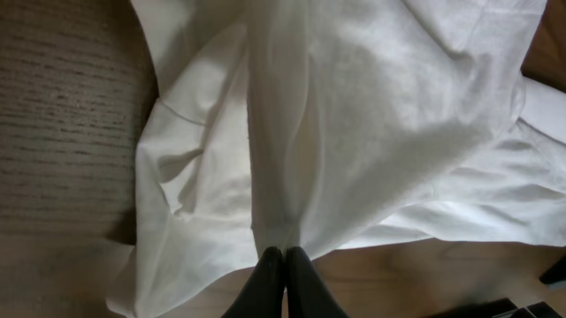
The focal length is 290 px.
How far back from the lens is the white cloth located at [355, 105]?
0.179 m
How far back from the lens is the spot at [92, 291]?
0.178 m
How far back from the lens is the spot at [354, 273]?
0.289 m
How far back from the lens is the spot at [433, 212]?
0.272 m
How far back from the lens is the spot at [108, 18]?
0.112 m
